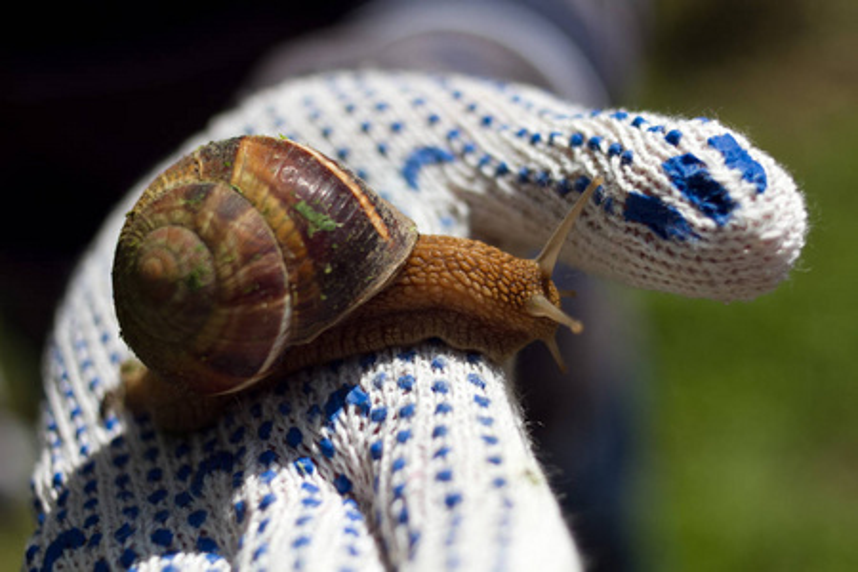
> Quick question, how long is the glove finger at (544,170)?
The longest measurement of the glove finger at (544,170) is around 7.9 centimeters.
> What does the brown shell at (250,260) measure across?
The brown shell at (250,260) has a width of 3.6 centimeters.
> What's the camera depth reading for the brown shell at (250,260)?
The range from the camera to the brown shell at (250,260) is 15.0 centimeters.
